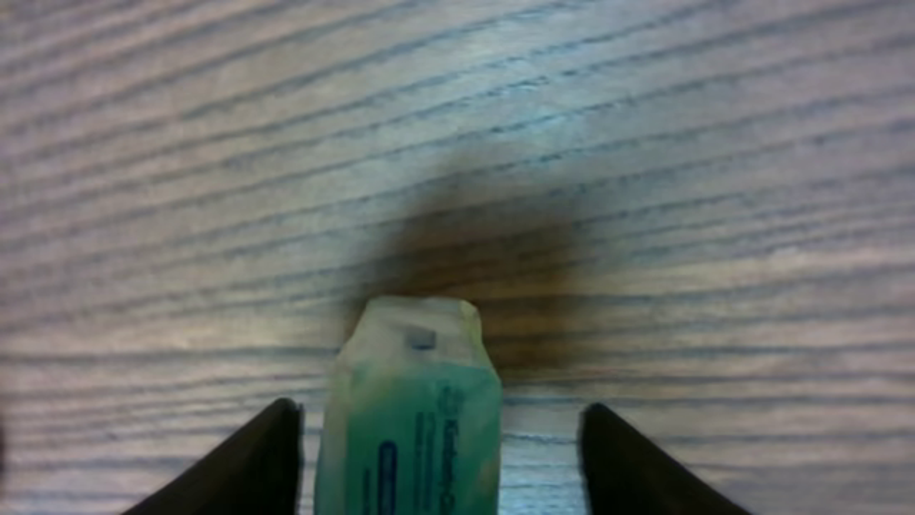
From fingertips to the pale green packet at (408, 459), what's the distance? Around 1in to the pale green packet at (408, 459).
